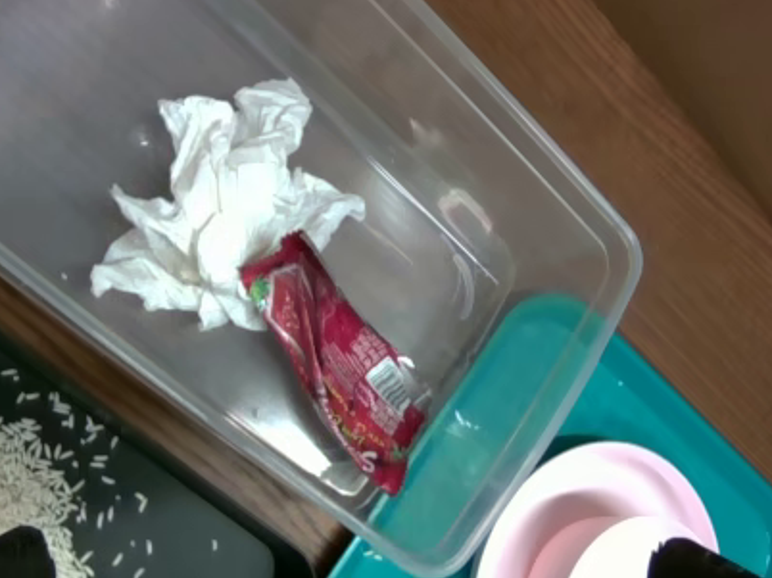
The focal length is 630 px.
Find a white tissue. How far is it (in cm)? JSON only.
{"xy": [242, 202], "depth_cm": 27.6}
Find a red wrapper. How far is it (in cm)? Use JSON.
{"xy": [358, 381], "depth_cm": 31.9}
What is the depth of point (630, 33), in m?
0.433
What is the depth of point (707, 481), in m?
0.432
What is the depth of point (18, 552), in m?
0.086
